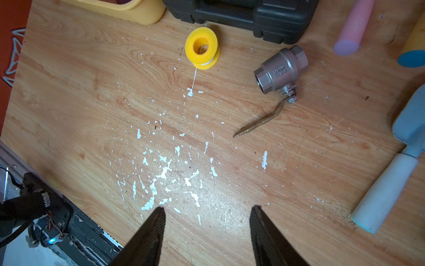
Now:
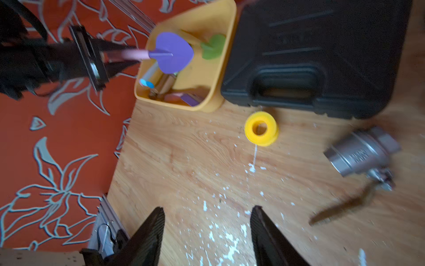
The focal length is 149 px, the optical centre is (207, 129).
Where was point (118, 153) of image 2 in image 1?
[10, 80]
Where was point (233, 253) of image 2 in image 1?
[166, 172]
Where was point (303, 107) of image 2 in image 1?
[244, 22]
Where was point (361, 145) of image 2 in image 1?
[283, 60]
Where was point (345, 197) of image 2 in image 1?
[262, 114]
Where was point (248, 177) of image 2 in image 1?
[186, 102]
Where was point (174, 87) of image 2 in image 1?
out of view
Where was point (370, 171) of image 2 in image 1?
[284, 87]
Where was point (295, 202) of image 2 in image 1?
[225, 121]
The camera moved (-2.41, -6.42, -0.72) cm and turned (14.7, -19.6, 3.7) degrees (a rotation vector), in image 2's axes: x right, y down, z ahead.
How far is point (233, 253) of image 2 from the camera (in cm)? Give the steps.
In image 1: (166, 172)
Lens distortion: small, but non-square pixels can throw off triangulation
Depth by eye: about 28.5 cm
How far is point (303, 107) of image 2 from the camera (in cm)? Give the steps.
In image 1: (244, 22)
Lens distortion: small, but non-square pixels can throw off triangulation
Depth by eye: about 22.7 cm
